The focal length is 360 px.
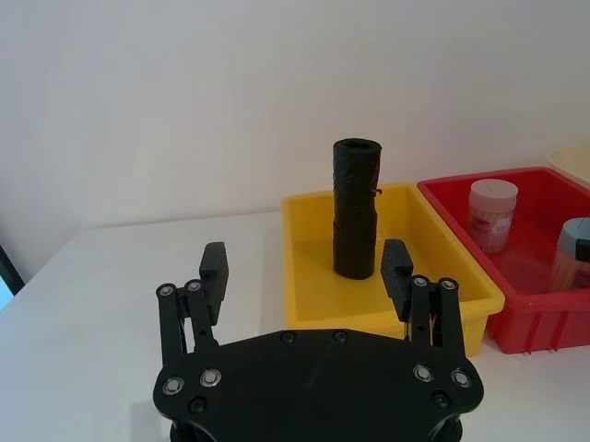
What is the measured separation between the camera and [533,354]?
0.33m

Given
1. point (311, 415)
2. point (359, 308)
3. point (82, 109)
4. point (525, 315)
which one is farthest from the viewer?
point (82, 109)

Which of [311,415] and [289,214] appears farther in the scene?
[289,214]

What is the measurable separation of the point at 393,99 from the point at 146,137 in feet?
1.15

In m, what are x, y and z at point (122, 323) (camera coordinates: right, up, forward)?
(-0.192, -0.113, 0.402)

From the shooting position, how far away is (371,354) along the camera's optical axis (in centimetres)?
10.7

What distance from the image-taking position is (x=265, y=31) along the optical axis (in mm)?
452

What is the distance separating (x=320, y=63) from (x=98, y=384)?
443 millimetres

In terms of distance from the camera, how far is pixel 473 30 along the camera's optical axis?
1.560ft

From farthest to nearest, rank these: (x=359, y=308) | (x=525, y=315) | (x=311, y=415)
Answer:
1. (x=359, y=308)
2. (x=525, y=315)
3. (x=311, y=415)

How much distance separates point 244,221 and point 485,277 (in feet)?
1.17

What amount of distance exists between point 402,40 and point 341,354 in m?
0.47

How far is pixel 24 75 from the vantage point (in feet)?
1.51

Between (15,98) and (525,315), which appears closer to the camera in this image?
(525,315)

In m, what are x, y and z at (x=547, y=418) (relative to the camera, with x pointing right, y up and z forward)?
(0.203, -0.158, 0.289)

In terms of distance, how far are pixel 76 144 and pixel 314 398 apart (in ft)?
1.75

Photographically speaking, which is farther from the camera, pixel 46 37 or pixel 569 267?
pixel 46 37

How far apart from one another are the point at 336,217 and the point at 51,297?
1.200 feet

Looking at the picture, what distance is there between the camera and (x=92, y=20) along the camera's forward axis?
436mm

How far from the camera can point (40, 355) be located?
0.37 metres

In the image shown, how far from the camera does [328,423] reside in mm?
90

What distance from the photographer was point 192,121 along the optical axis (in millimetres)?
498

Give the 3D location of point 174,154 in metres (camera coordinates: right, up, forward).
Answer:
(-0.171, 0.097, 0.517)
